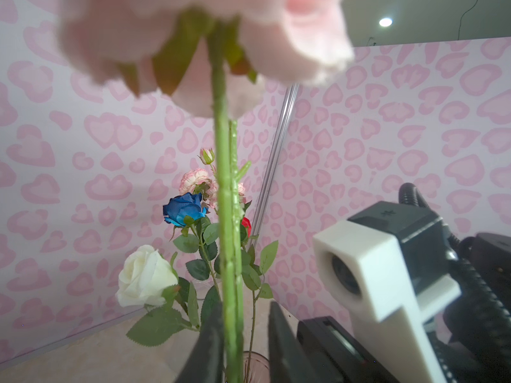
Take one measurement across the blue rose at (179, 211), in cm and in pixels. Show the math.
True size ≈ 6.3 cm
Edges: (164, 217), (200, 204)
Size in pixels = √((200 - 164)² + (217 - 204)²) = 38 px
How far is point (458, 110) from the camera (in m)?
0.575
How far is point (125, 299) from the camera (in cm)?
19.9
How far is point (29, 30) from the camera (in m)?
0.374
